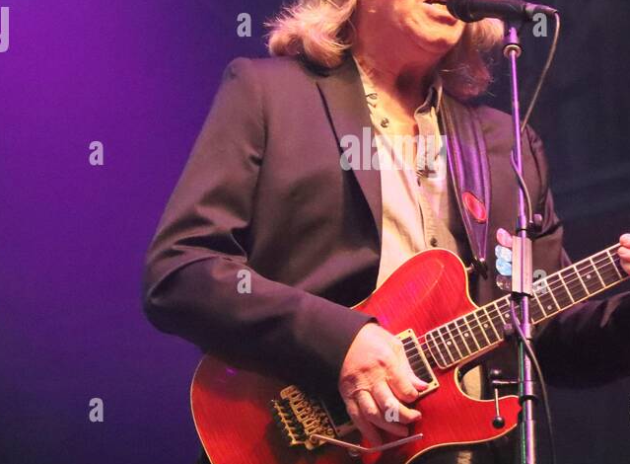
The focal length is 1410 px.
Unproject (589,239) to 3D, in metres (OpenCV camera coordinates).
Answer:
(0.77, 0.02, 3.94)

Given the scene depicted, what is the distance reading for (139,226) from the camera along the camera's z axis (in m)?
3.85

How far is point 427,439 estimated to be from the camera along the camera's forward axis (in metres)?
3.07

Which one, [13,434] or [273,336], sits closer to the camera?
[273,336]

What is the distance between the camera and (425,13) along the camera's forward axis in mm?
3403

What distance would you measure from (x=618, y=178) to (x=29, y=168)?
1625 mm

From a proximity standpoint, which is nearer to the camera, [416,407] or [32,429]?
[416,407]

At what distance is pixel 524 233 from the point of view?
112 inches

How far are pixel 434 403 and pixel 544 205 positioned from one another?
64 centimetres

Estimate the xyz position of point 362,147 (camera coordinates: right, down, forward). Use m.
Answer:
(0.11, -0.20, 3.31)

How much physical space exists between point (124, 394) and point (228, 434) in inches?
29.6

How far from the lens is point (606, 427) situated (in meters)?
3.93

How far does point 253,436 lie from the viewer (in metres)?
3.12

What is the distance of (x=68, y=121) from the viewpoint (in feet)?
12.6

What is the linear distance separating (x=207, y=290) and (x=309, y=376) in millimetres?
294

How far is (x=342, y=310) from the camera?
3.06 m

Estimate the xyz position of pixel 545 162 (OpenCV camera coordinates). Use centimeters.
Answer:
(59, -18, 356)

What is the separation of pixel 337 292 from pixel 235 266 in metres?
0.24

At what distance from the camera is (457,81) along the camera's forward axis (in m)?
3.60

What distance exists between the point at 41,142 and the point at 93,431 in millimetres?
787
